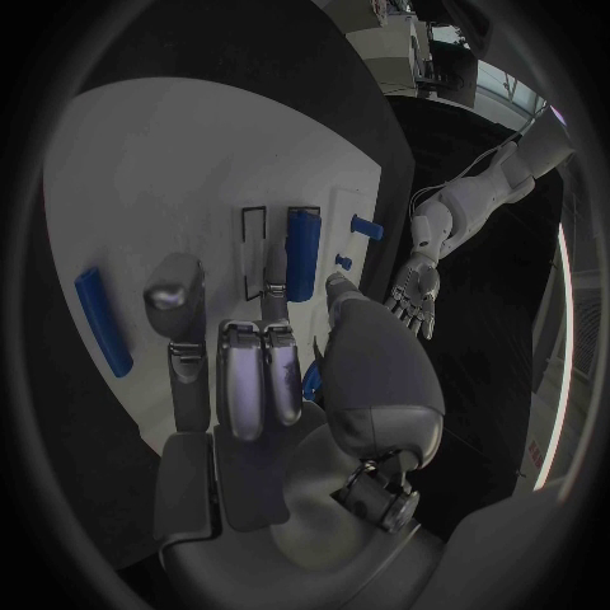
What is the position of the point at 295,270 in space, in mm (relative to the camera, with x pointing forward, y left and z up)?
(142, 4, 23)

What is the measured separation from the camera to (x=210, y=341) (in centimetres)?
12.6

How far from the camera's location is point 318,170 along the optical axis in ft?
0.50

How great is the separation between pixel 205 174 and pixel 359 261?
0.28 m

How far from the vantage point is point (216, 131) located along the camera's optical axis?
0.08 meters

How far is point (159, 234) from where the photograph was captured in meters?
0.07

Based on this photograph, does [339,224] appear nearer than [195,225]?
No

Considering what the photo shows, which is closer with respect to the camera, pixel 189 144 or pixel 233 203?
pixel 189 144

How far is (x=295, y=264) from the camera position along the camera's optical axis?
14.1 cm

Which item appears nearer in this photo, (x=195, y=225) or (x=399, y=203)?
(x=195, y=225)

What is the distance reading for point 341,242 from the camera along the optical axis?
22.3 cm

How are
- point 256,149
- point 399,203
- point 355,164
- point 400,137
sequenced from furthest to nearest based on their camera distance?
point 399,203, point 400,137, point 355,164, point 256,149

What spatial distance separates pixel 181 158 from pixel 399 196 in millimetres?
527

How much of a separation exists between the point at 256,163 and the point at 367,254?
28.7cm

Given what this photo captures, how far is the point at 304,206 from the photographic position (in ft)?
0.48

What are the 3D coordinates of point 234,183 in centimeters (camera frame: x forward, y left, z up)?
(10.0, 4.5, 6.5)

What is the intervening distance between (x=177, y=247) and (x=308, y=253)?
0.315 feet

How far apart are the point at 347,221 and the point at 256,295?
0.513ft

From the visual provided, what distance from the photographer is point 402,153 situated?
1.116 ft

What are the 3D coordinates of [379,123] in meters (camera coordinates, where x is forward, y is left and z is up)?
(0.214, -0.135, 0.250)

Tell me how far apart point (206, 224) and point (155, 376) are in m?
0.10

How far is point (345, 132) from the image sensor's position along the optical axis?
0.535 ft

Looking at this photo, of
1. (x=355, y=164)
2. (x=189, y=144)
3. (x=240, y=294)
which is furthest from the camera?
(x=355, y=164)
